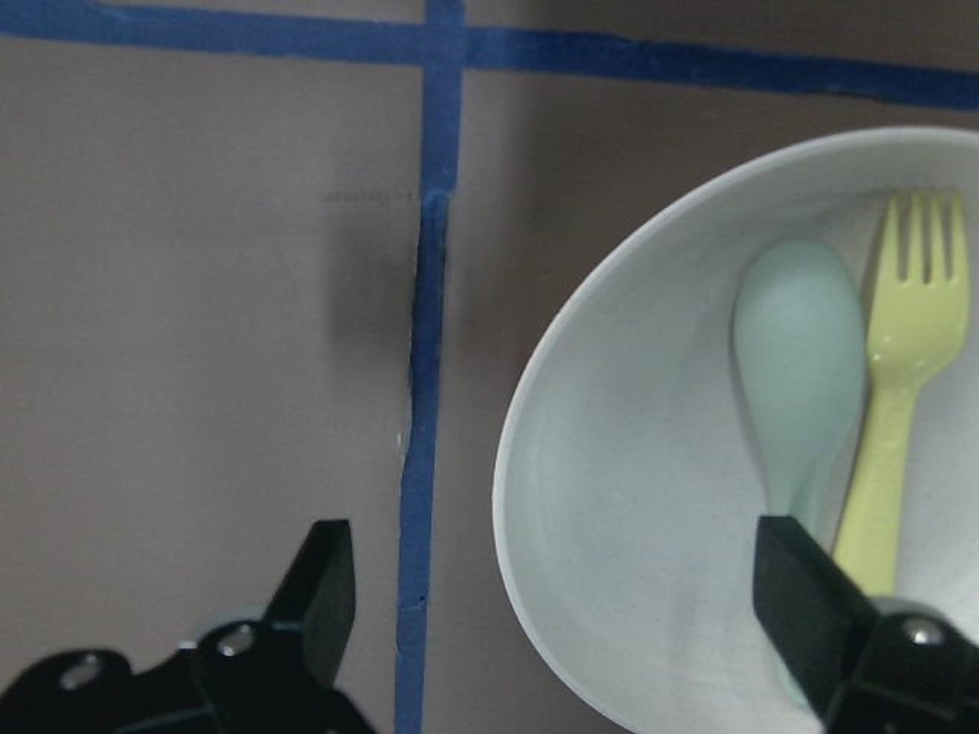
**If I nudge the fork @ (920, 312) horizontally to decrease its separation from the gripper, does it move left or right?**
left

**If you stood in front of the camera, facing it, which way, right or left, would you turn your head to look straight at the fork @ (920, 312)?**
left

